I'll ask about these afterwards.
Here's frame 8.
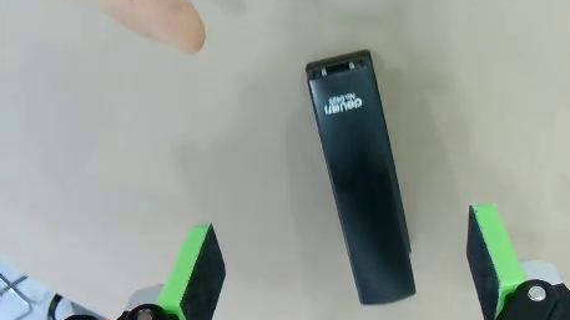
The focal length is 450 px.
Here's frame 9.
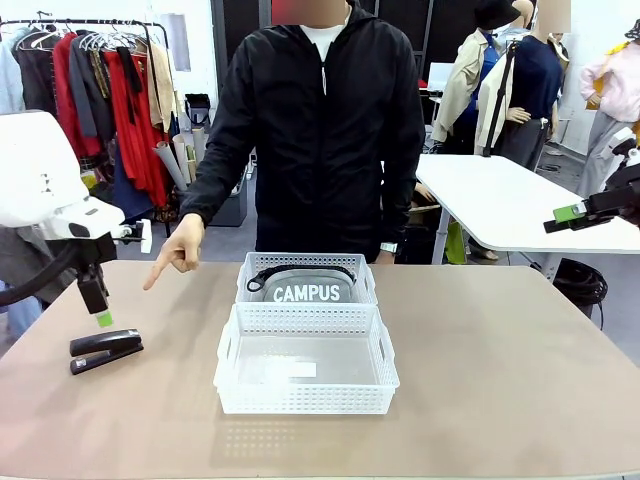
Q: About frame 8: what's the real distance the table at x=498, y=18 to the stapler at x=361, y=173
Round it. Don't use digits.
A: eleven centimetres
